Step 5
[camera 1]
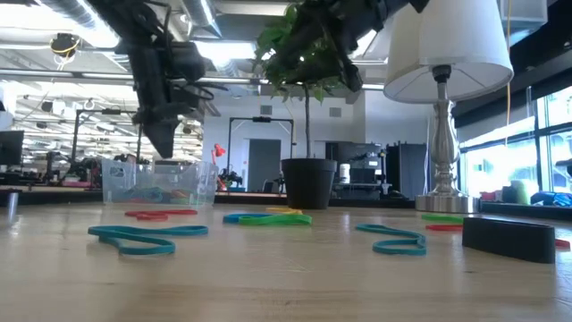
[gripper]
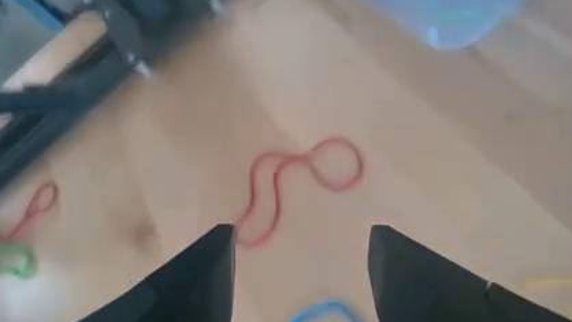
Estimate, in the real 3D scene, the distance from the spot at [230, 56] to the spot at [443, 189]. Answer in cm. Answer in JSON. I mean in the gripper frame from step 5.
{"answer_cm": 24.7}
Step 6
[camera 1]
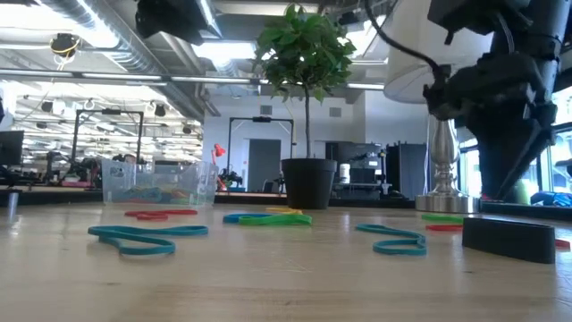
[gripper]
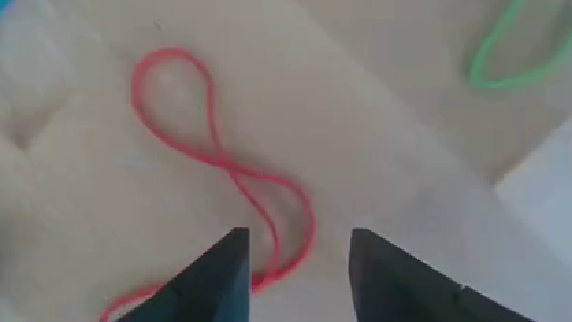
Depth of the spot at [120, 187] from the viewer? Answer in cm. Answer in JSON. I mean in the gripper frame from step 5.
{"answer_cm": 42.8}
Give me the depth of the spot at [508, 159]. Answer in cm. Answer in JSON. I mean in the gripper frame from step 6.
{"answer_cm": 13.5}
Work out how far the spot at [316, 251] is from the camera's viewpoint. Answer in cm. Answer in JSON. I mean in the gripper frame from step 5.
{"answer_cm": 31.5}
